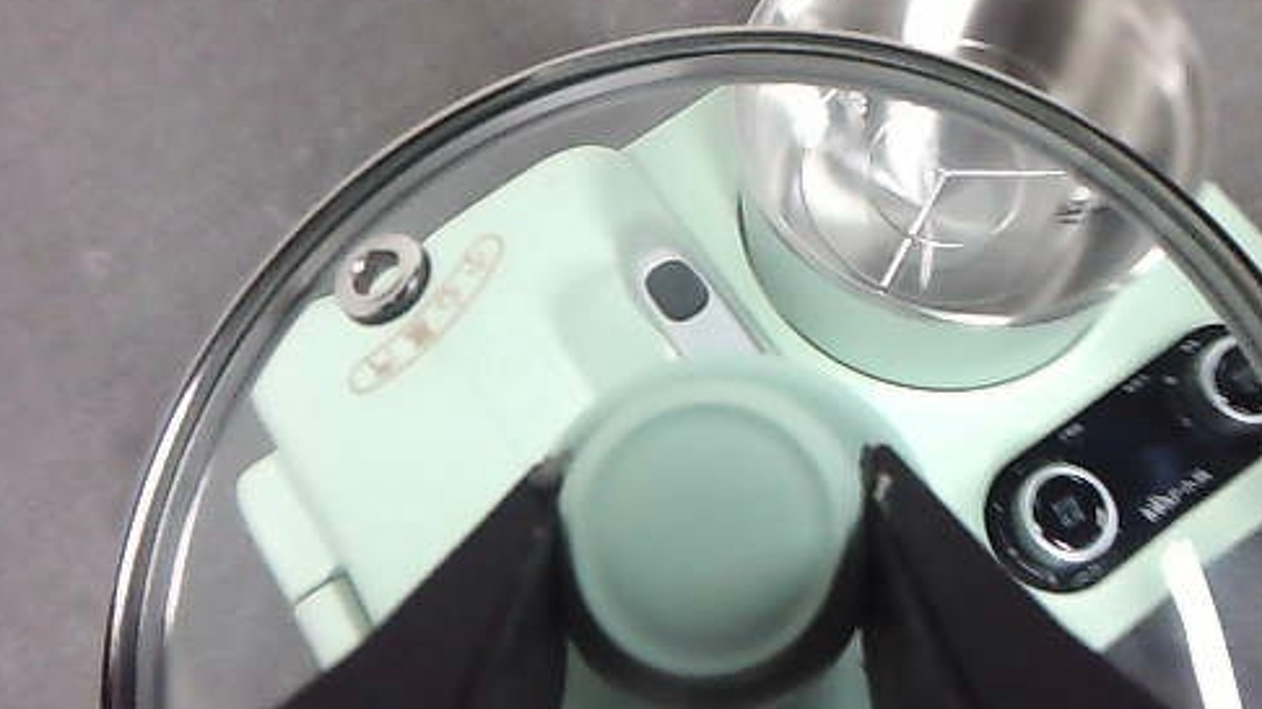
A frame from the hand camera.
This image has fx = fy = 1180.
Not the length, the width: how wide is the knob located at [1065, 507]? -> 3.4 centimetres
